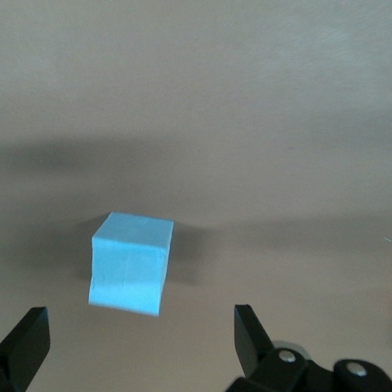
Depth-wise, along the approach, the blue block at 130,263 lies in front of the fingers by 6.2 cm.
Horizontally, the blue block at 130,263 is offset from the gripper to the left.
